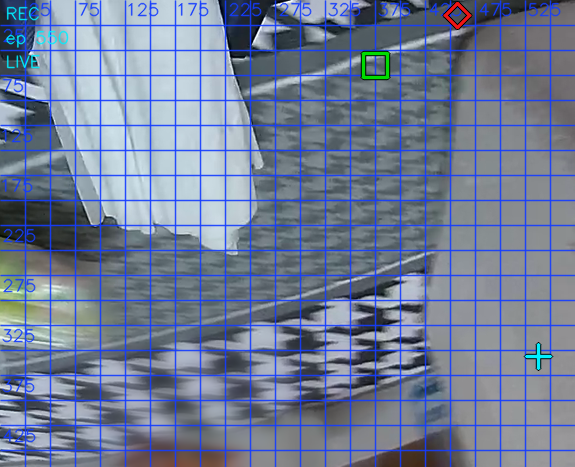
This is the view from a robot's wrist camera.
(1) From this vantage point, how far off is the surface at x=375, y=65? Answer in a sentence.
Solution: The surface at x=375, y=65 has a depth from the camera of 5.9 in.
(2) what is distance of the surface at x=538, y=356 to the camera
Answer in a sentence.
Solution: Along the camera's viewing axis, the surface at x=538, y=356 is 5.7 in out.
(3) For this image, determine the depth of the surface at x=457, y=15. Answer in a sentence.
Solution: Seen from the camera, the surface at x=457, y=15 lies at a depth of 5.7 in.
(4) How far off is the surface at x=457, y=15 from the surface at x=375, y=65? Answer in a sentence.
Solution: In the real scene, the surface at x=375, y=65 and the surface at x=457, y=15 are separated by 1.2 in, point to point.
